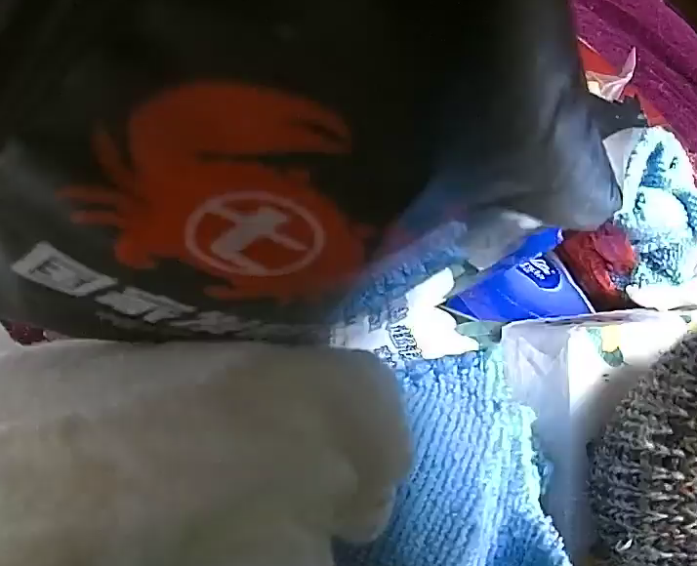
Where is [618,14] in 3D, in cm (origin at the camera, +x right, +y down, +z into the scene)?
(20.3, -18.7, 36.6)

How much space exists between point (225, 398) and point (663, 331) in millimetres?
84

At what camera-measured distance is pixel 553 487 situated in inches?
3.72

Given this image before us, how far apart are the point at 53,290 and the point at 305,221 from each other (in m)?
0.029

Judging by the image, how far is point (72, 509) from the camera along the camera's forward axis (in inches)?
2.50

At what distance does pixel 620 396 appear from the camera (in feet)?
0.324

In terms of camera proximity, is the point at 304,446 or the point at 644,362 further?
the point at 644,362

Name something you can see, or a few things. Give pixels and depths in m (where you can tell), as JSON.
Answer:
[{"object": "orange crab logo", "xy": [228, 129]}, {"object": "fluffy white towel", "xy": [5, 526]}, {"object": "blue knitted cloth", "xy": [454, 526], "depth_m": 0.079}]

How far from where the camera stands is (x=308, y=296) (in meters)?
0.066

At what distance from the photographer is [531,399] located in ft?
0.334

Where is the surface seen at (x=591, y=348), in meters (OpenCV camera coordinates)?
(0.043, 0.010, 0.099)

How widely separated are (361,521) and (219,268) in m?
0.039

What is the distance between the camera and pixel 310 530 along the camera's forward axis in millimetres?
72

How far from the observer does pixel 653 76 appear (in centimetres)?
31.1

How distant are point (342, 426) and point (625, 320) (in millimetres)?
62

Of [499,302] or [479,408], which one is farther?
[499,302]

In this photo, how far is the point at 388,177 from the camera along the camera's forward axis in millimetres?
51

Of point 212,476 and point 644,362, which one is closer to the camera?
point 212,476
